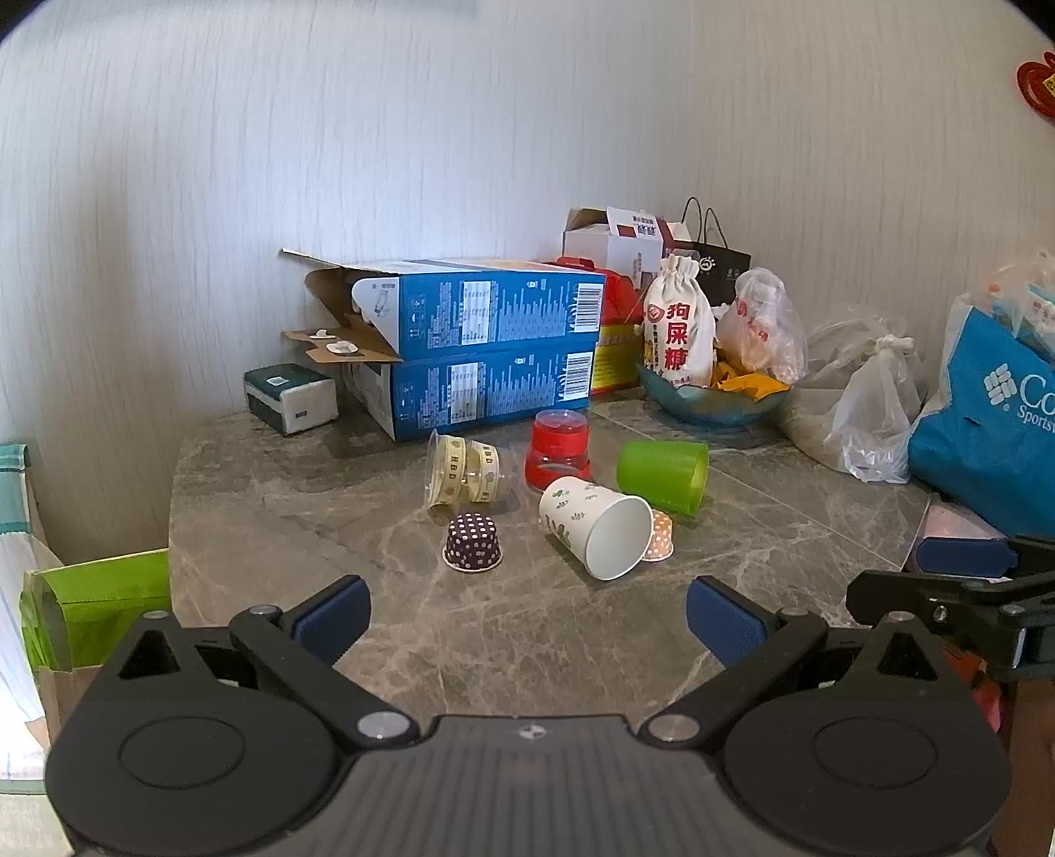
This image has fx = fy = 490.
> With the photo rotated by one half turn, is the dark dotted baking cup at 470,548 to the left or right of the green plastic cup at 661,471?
Right
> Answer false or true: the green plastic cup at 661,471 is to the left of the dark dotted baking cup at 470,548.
False
